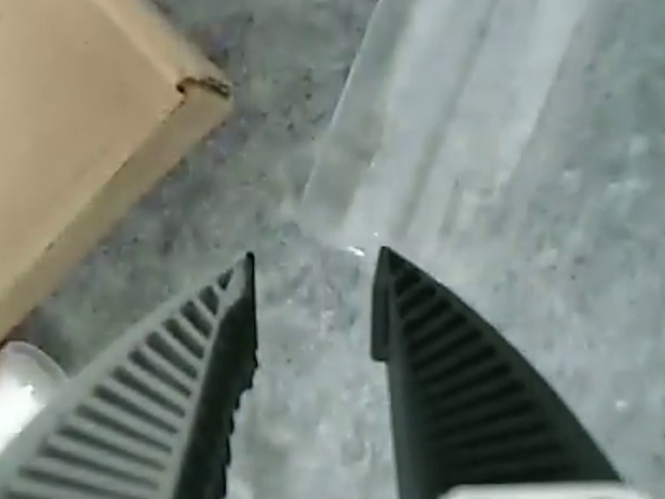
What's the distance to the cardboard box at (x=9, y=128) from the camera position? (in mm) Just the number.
181
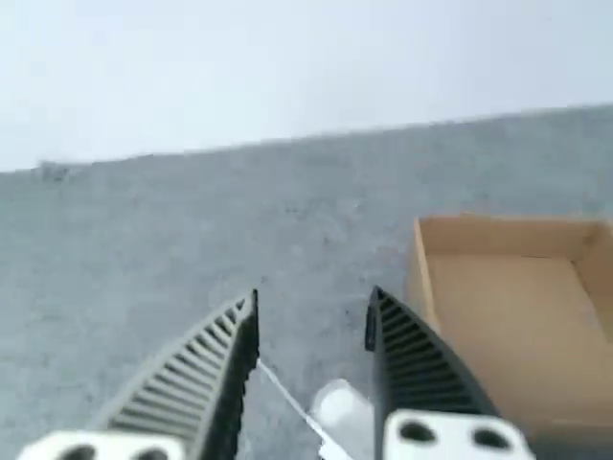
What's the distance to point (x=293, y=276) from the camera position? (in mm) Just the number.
375
